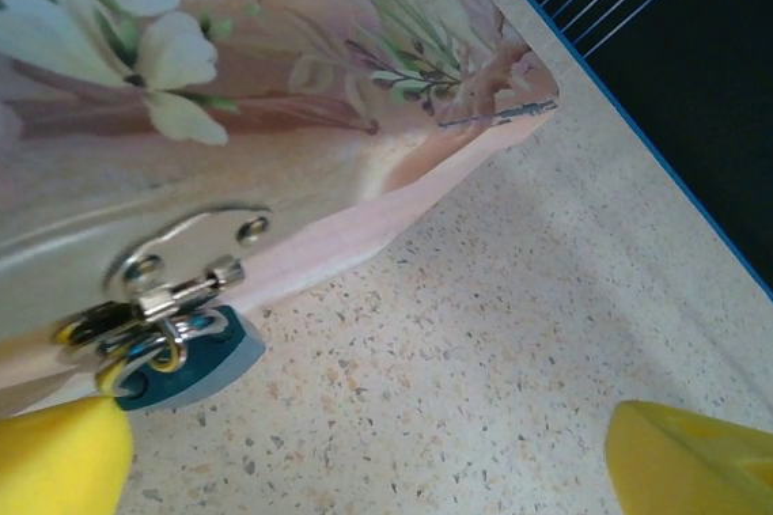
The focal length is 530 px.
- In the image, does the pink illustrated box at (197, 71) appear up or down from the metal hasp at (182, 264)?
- up
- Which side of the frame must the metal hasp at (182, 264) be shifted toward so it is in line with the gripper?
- right
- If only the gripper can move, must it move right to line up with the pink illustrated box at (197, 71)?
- nope
